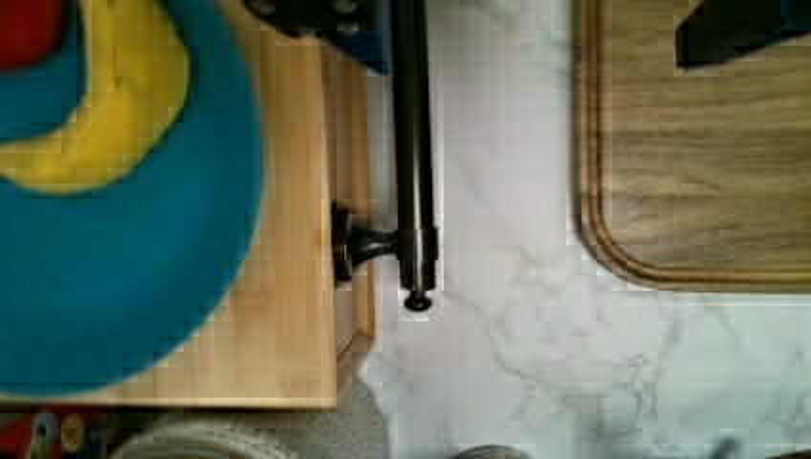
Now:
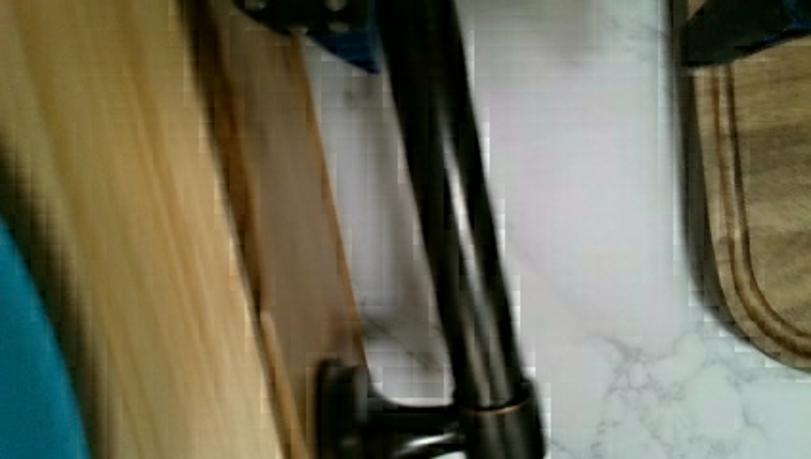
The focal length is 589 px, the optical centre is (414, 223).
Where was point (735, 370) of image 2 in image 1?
[593, 281]
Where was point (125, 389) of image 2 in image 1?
[268, 165]
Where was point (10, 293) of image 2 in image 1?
[246, 106]
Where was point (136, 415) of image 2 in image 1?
[270, 177]
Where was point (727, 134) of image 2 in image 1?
[595, 132]
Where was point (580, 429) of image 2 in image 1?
[493, 304]
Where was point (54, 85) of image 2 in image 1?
[266, 40]
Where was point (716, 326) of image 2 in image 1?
[583, 251]
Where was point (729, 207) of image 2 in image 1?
[591, 175]
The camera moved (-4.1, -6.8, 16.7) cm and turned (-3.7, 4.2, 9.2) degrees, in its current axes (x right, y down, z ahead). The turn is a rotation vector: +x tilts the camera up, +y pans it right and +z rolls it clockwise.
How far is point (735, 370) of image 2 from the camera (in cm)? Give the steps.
Same point in image 1: (593, 281)
Lens distortion: small
Without the rotation = (593, 281) rotated by (3.7, -4.2, -9.2) degrees = (550, 217)
Parallax in x = 550 - 735 = -185 px
Pixels from centre = 550 - 414 = 136 px
Depth = (focal length * move right - pixels from centre * move ahead) / parallax = (589 * (-4.1) - 136 * 16.7) / (-185) = (-2414.9 - 2271.2) / (-185) = -4686.1 / (-185) = 25.3 cm
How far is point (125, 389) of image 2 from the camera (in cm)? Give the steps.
Same point in image 1: (268, 165)
Lens distortion: small
Without the rotation = (268, 165) rotated by (3.7, -4.2, -9.2) degrees = (209, 153)
Parallax in y = 153 - 389 = -236 px
Pixels from centre = 153 - 223 = -70 px
Depth = (focal length * move down - pixels from centre * move ahead) / parallax = (589 * (-6.8) - (-70) * 16.7) / (-236) = (-4005.2 - (-1169)) / (-236) = -2836.2 / (-236) = 12.0 cm
